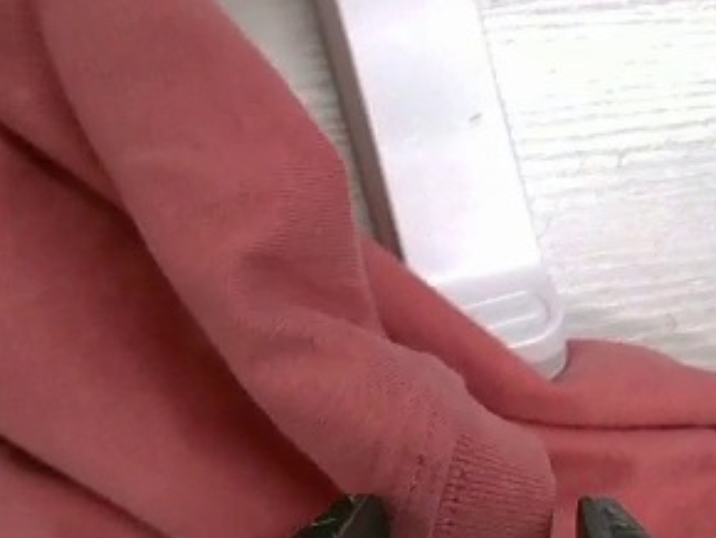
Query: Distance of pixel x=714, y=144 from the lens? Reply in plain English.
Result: Pixel x=714, y=144 sits about 22.4 centimetres away.
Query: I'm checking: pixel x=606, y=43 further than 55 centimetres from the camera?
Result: No.
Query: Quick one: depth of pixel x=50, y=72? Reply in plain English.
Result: Looks like 17.9 centimetres.
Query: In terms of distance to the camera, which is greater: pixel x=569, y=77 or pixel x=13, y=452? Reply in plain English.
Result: Pixel x=569, y=77 is more distant.
